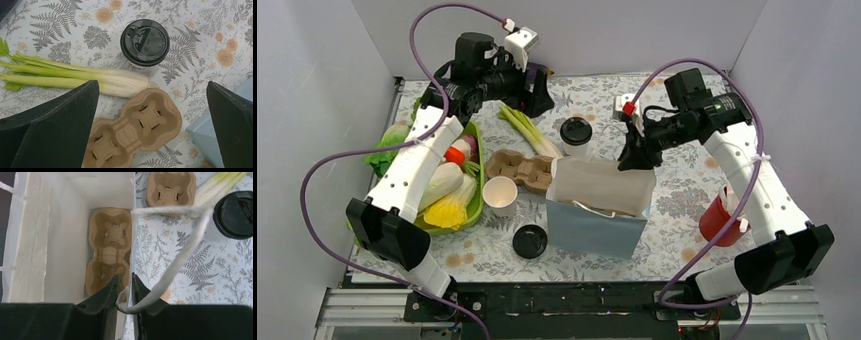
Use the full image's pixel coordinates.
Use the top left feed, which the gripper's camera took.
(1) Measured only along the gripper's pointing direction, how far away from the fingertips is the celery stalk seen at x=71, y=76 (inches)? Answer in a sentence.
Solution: Depth-wise, along the approach, the celery stalk seen at x=71, y=76 lies in front of the fingers by 6.3 in.
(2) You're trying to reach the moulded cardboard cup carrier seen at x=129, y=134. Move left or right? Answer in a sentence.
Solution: To reach the moulded cardboard cup carrier seen at x=129, y=134, the hand has to go left.
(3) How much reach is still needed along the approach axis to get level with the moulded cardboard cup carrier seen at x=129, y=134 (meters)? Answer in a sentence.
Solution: The moulded cardboard cup carrier seen at x=129, y=134 lies ahead of the gripper tips, along the gripper axis, by 0.051 m.
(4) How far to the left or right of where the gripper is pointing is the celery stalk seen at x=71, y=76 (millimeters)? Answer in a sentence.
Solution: The TCP must translate sideways to align with the celery stalk seen at x=71, y=76, by 172 mm to the left.
